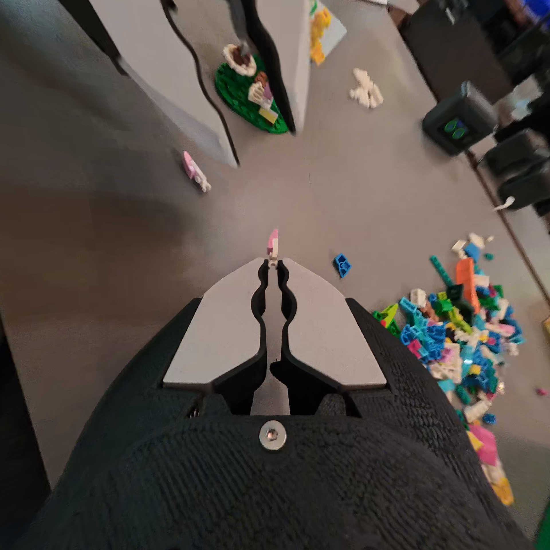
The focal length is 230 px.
Does the point at (x=487, y=364) fall at a range of less than 0.5 m from the camera?
A. No B. Yes
B
From where this photo was taken, how far away is the point at (x=479, y=219)?
A. 0.348 m B. 0.697 m
A
How far away from the viewer does the point at (x=236, y=273) sit?
A. 0.226 m B. 0.111 m
B
How far does the camera sit from the point at (x=14, y=400)?
A. 0.496 m B. 1.087 m C. 0.226 m D. 0.103 m
D
Estimate the camera's range to the point at (x=83, y=86).
A. 1.413 m B. 0.672 m C. 0.320 m D. 0.152 m
D
Which is farther out, the point at (x=353, y=304) or the point at (x=240, y=422)?
A. the point at (x=353, y=304) B. the point at (x=240, y=422)
A
Taking depth into account, what's the distance between the point at (x=479, y=219) and the point at (x=236, y=273)?
A. 0.790 m B. 0.412 m
B
